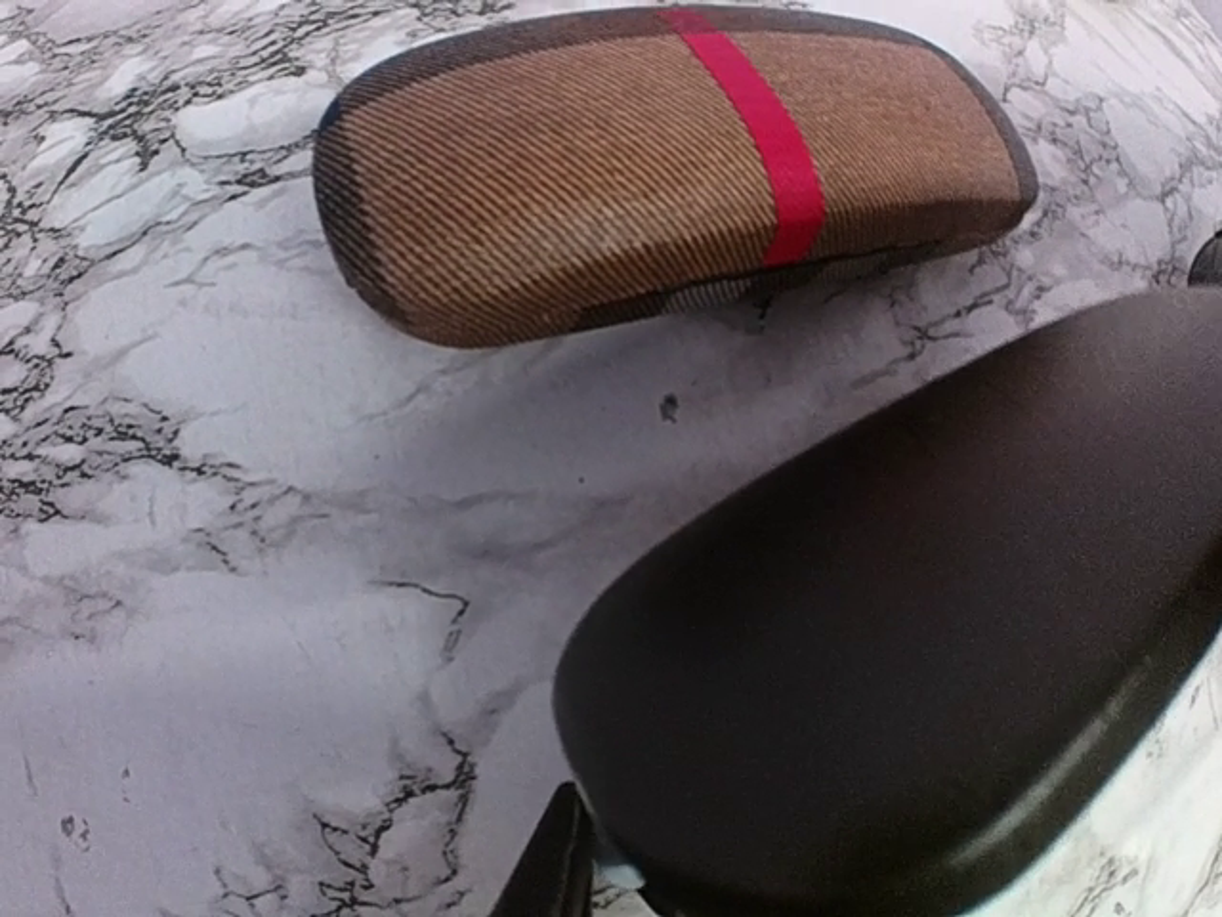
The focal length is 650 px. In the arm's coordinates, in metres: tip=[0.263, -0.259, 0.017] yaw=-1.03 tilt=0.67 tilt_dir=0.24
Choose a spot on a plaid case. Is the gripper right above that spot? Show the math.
Plaid case: pixel (566, 172)
Going straight down, the gripper lands at: (614, 789)
Offset right in the picture: about -0.013 m
Offset up in the picture: about 0.091 m
Picture right, in the arm's axes = (cos(yaw), sin(yaw)) = (cos(-1.03), sin(-1.03)) = (0.515, -0.857)
Picture up, in the arm's axes = (-sin(yaw), cos(yaw)) = (0.857, 0.515)
Move = offset right * picture right + offset up * picture up = -0.013 * (0.515, -0.857) + 0.091 * (0.857, 0.515) = (0.071, 0.058) m
New position = tip + move = (0.263, -0.259) + (0.071, 0.058) = (0.334, -0.201) m
Distance to move = sqrt(0.071^2 + 0.058^2) = 0.092 m
Lined up (within 0.02 m)? 0.092 >= 0.02, so no
